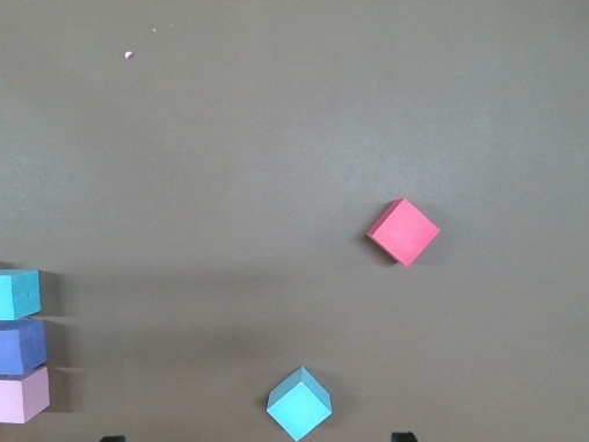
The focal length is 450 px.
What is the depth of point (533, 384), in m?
0.62
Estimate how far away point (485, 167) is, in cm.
58.2
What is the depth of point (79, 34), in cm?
57.5
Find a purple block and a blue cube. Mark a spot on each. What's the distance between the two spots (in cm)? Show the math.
Purple block: at (11, 347), depth ≈ 57.3 cm
Blue cube: at (299, 403), depth ≈ 57.3 cm
Difference in the image plane ≈ 37.8 cm
Depth difference = 57.3 − 57.3 = 0.0 cm
Straight-line distance = √(difference in the image plane² + depth difference²) = √(37.8² + 0.0²) = 37.8 cm
